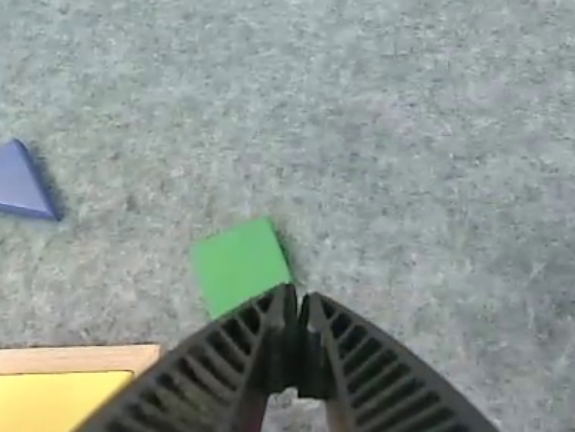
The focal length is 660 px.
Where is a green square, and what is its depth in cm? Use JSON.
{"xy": [240, 264], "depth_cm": 27.6}
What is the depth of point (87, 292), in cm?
28.8
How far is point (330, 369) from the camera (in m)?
0.111
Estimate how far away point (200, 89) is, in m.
0.328
